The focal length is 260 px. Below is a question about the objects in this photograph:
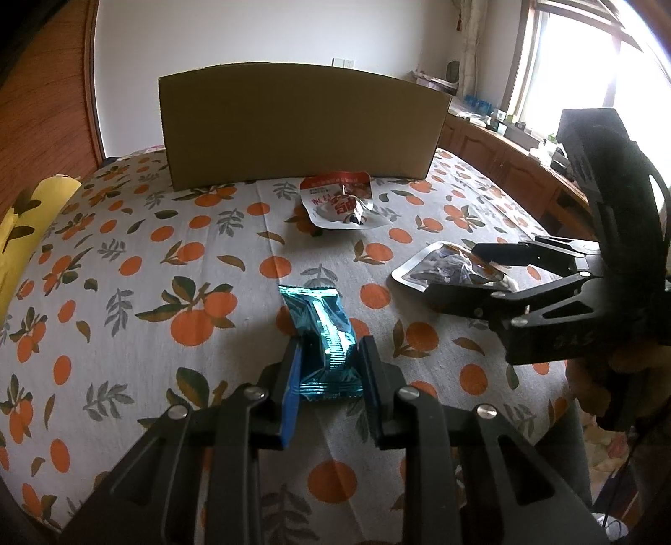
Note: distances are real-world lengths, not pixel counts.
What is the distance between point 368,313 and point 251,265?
82 millimetres

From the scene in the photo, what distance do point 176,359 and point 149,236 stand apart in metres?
0.12

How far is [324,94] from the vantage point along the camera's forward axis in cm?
19.4

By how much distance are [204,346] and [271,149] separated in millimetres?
192

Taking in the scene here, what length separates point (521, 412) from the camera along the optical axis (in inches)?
4.37

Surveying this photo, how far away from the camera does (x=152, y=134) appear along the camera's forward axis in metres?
1.38

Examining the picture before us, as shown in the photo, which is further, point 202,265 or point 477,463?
point 202,265

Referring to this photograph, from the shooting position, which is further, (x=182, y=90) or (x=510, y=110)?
(x=510, y=110)

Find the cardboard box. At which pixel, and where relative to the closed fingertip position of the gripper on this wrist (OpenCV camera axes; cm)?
(301, 121), offset (-3.0, -18.2, 8.0)

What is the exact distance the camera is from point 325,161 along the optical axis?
0.25 metres

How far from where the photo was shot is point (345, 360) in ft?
0.36

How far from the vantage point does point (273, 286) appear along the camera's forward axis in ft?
0.51

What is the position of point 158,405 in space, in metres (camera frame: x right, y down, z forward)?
(-0.086, 0.063, 0.093)

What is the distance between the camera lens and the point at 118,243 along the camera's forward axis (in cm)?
16.0

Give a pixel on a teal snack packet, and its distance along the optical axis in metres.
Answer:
(323,336), 0.113 metres

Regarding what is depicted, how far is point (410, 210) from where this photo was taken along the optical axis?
0.25 meters

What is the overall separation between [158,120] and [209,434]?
217.8 cm

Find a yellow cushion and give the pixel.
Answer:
[25, 226]

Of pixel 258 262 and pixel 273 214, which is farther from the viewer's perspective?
pixel 273 214

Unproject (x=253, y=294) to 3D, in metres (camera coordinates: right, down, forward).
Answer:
(-0.048, 0.010, 0.150)
